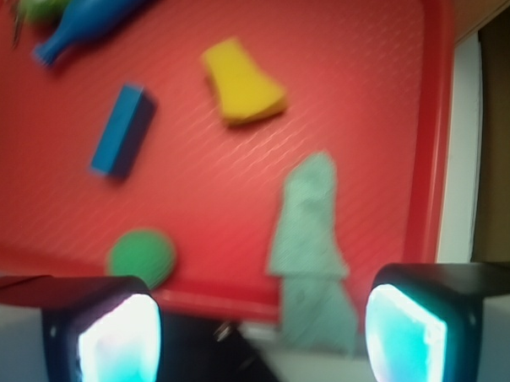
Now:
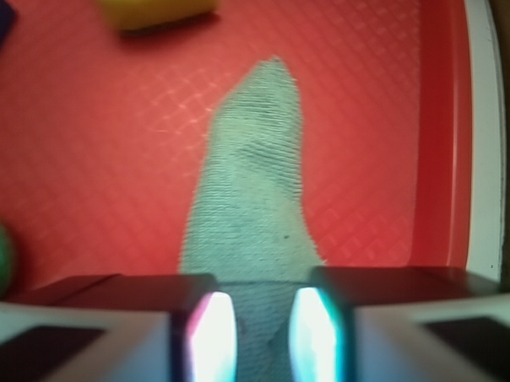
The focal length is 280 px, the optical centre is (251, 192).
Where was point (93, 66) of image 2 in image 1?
[212, 146]
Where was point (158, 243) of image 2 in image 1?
[251, 250]
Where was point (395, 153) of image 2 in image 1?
[394, 198]
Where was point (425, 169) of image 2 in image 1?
[413, 209]
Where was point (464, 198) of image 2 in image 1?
[435, 229]
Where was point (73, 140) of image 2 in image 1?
[202, 190]
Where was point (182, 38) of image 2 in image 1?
[264, 128]
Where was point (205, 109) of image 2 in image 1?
[278, 172]
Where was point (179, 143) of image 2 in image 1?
[263, 192]
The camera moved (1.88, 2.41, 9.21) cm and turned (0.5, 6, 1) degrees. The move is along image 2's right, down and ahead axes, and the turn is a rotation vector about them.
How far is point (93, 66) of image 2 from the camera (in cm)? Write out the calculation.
Same point in image 1: (212, 146)
Lens distortion: too large to triangulate
Depth by eye ≈ 12.3 cm
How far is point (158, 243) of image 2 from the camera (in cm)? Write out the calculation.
Same point in image 1: (251, 250)
Lens distortion: small
With the camera's turn undone = (251, 250) rotated by (-0.5, -6, -1) degrees = (223, 253)
Parallax in x = 223 − 158 = 65 px
Pixels from centre = 223 − 251 = -28 px
Depth = (focal length × move right − pixels from centre × move ahead) ÷ parallax = (280 × 1.88 − (-28) × 9.21) ÷ 65 = (526.4 − (-257.88)) ÷ 65 = 784.28 ÷ 65 = 12.1 cm
